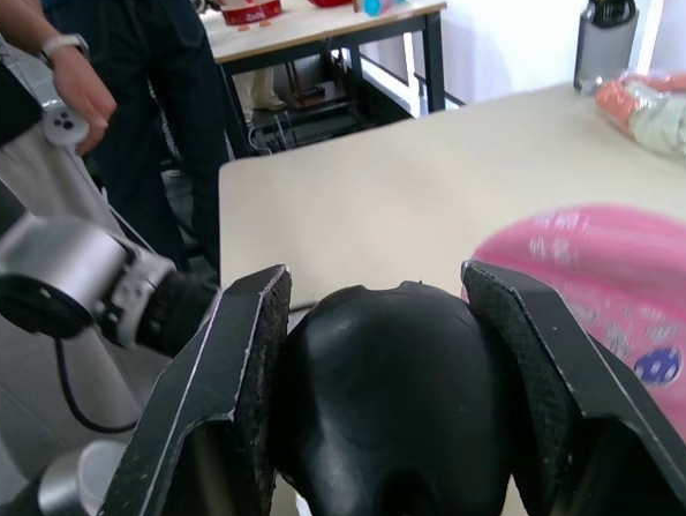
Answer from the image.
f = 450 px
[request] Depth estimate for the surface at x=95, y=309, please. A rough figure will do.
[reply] 0.30 m
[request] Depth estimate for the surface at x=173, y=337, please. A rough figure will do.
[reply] 0.31 m
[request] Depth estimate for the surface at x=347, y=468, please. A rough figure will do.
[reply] 0.06 m
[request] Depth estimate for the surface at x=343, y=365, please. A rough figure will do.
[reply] 0.07 m
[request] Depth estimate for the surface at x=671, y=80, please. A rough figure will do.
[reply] 0.62 m
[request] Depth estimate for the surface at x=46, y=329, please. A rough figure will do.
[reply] 0.30 m
